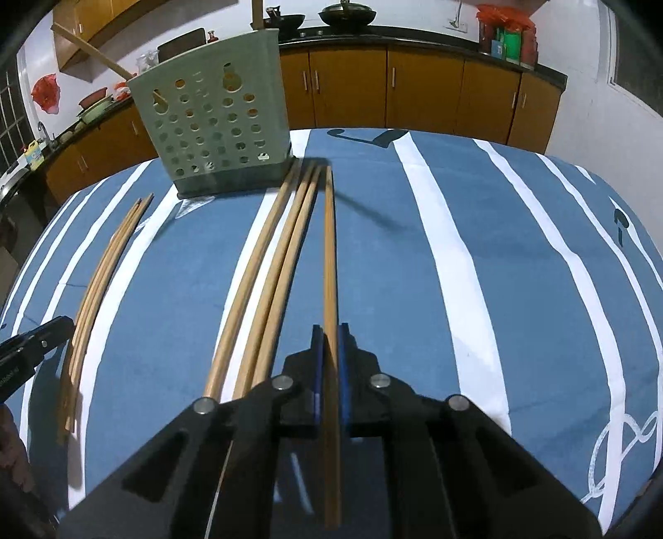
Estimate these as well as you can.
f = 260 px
Prompt: Along the viewing direction, how far away is point (333, 270)? (in inches)
Response: 6.4

Prompt: Along the viewing direction, how far away is the perforated green utensil holder at pixel (216, 120)? (in inches)
Response: 6.8

Prompt: Along the viewing direction, how far away is point (294, 465)? (in inches)
Response: 3.6

Prompt: Along the viewing direction, how far away is point (507, 313)? (in inches)
Response: 5.3

Prompt: Along the viewing direction, how far away is point (462, 191)? (in inches)
Response: 8.5

Prompt: Along the viewing direction, how far away is point (370, 78)? (in inches)
Response: 40.1

Prompt: What's the distance to point (218, 329) from the camera position? (in inches)
Response: 5.6

Prompt: What's the depth of point (210, 73) in this frame? (in inches)
Response: 5.3

